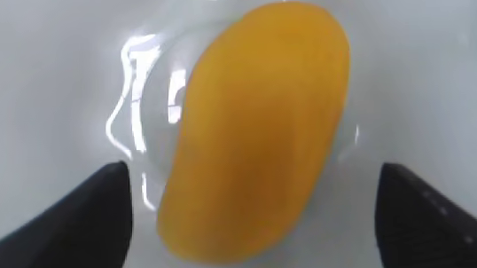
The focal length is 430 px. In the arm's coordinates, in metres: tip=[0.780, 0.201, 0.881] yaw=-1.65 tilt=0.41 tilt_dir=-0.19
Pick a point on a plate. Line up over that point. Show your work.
Plate: pixel (94, 12)
Where the gripper would land: (244, 173)
Gap right in the picture ≈ -0.064 m
Gap up in the picture ≈ 0.065 m
Picture right, in the arm's axes = (cos(yaw), sin(yaw)) = (cos(-1.65), sin(-1.65)) = (-0.079, -0.997)
Picture up, in the arm's axes = (-sin(yaw), cos(yaw)) = (0.997, -0.079)
Move = gap right × picture right + gap up × picture up = -0.064 × (-0.079, -0.997) + 0.065 × (0.997, -0.079) = (0.070, 0.059) m
New position = tip + move = (0.780, 0.201) + (0.070, 0.059) = (0.850, 0.260) m
Distance to move = √(0.070² + 0.059²) = 0.092 m
Lined up already (within 0.02 m)? 0.092 ≥ 0.02, so no
